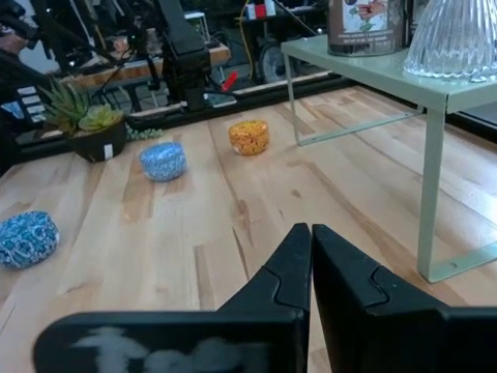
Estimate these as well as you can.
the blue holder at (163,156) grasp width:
59 millimeters.
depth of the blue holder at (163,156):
465 millimeters.
